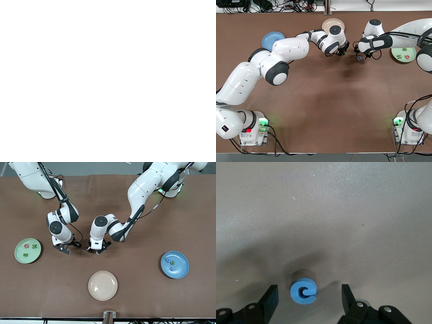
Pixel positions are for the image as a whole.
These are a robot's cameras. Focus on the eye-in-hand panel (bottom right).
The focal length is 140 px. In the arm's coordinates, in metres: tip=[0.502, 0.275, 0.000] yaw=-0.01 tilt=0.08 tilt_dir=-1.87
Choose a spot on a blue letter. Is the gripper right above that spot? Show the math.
Blue letter: pixel (304, 290)
Spot straight below the gripper: (309, 289)
Error right in the picture ≈ -0.006 m
Error up in the picture ≈ -0.002 m
Picture right, in the arm's axes = (cos(yaw), sin(yaw)) = (cos(-0.01), sin(-0.01)) = (1.000, -0.010)
Picture up, in the arm's axes = (-sin(yaw), cos(yaw)) = (0.010, 1.000)
Move = error right · picture right + error up · picture up = -0.006 · (1.000, -0.010) + (-0.002) · (0.010, 1.000) = (-0.006, -0.002) m
New position = tip + move = (0.502, 0.275) + (-0.006, -0.002) = (0.496, 0.273) m
Length of the move = √((-0.006)² + (-0.002)²) = 0.006 m
Lined up (within 0.02 m)? 0.006 < 0.02, so yes
